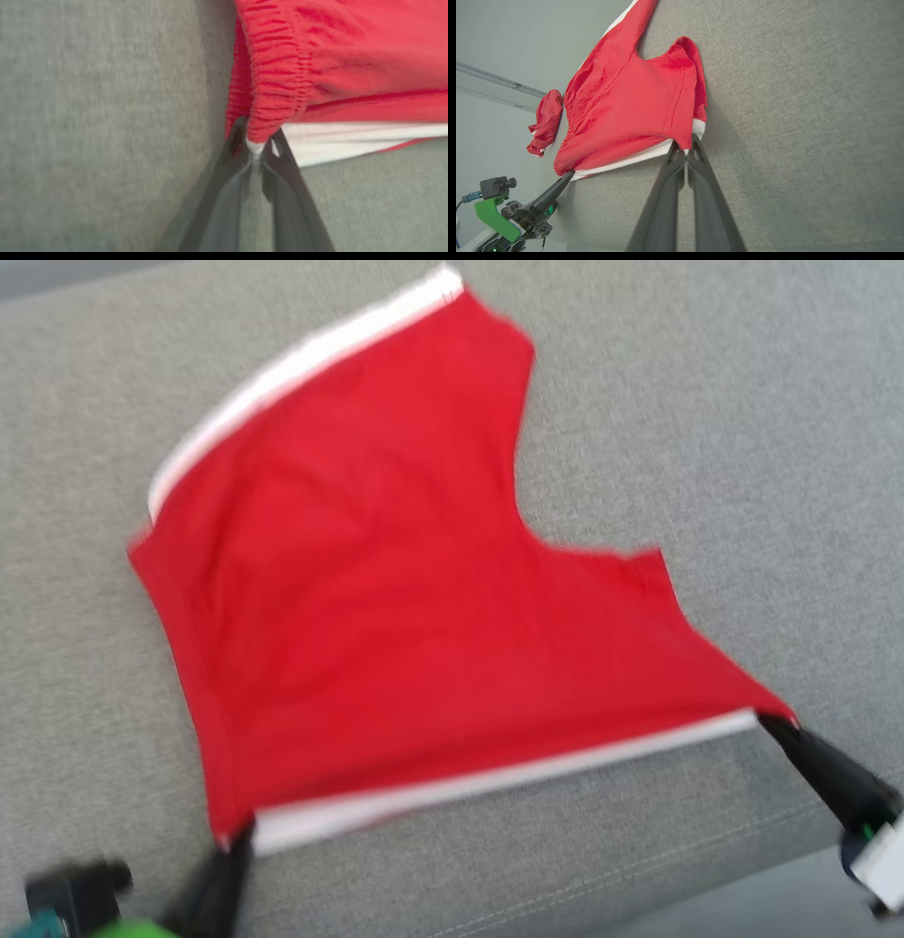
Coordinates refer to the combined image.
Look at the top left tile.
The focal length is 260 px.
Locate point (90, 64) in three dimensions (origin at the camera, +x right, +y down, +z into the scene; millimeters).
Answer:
(-41, -19, 83)

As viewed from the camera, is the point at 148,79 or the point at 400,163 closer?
the point at 148,79

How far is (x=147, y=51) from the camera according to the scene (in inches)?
3.59

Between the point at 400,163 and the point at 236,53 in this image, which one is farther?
the point at 400,163

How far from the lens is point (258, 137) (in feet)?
0.286

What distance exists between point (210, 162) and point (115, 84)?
4.0 centimetres

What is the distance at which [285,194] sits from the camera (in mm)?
70

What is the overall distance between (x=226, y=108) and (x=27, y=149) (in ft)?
0.200

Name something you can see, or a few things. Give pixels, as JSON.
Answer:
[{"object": "garment", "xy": [360, 21]}]

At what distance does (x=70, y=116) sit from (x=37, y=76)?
0.015 m

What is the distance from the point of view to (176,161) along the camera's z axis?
0.088 meters

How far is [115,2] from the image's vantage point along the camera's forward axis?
9.0cm

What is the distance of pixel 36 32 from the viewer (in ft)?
0.256

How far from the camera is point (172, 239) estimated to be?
0.084 meters

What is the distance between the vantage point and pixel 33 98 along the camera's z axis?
0.244 ft

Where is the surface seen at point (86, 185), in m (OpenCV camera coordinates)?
(-0.038, 0.016, 0.076)

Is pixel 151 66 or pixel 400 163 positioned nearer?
pixel 151 66
